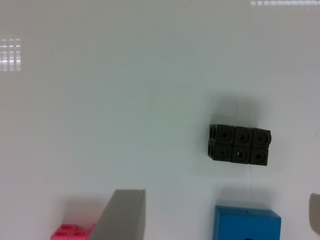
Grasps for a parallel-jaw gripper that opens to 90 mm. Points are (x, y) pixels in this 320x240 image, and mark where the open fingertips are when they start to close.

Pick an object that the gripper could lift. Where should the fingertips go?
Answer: [[233, 169], [239, 116]]

